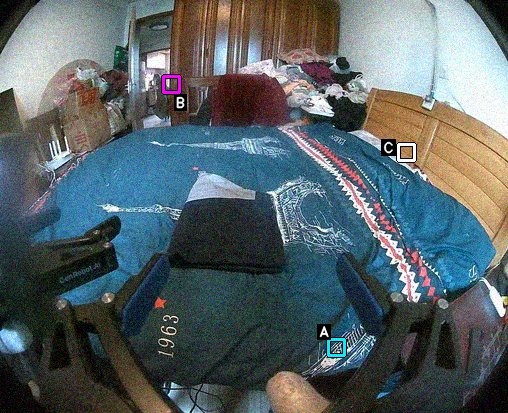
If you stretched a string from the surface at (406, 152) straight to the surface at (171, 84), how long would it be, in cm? 228.6
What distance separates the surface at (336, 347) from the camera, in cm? 24.2
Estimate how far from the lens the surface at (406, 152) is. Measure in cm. 87.7
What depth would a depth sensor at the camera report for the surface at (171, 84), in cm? 177.7
